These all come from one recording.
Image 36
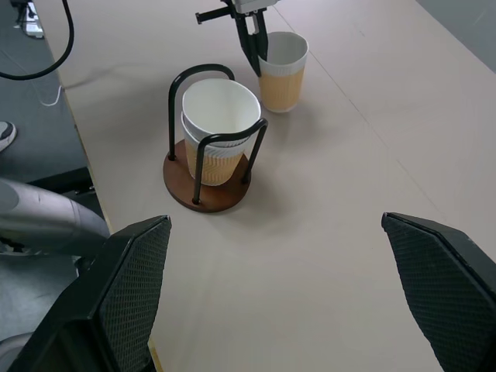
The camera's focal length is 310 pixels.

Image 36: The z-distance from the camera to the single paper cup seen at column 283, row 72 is 379 mm.
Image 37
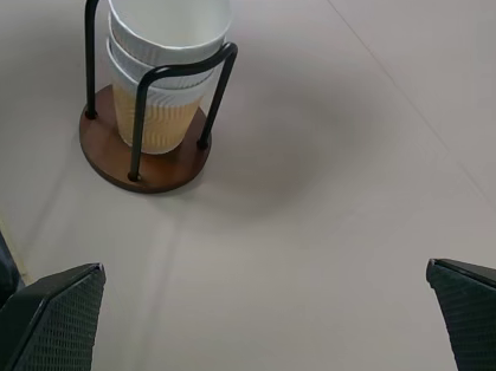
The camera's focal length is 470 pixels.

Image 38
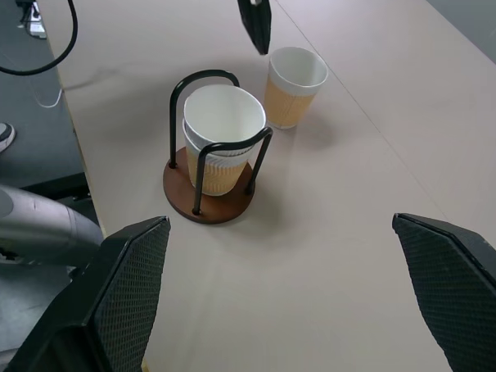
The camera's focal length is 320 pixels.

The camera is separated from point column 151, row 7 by 513 mm.
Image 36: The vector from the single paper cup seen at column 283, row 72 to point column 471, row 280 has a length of 353 mm.
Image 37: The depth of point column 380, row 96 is 493 mm.
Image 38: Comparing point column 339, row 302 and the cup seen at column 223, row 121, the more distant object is point column 339, row 302.
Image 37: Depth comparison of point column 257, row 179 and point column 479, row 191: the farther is point column 479, row 191.
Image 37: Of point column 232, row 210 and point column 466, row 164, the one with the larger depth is point column 466, row 164.
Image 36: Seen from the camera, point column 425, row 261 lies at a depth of 81 mm.
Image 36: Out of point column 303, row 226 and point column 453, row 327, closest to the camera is point column 453, row 327.
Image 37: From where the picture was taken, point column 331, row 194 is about 413 mm away.
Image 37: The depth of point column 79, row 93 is 384 mm.
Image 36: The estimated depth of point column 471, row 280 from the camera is 64 mm.
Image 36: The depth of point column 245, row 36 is 369 mm.
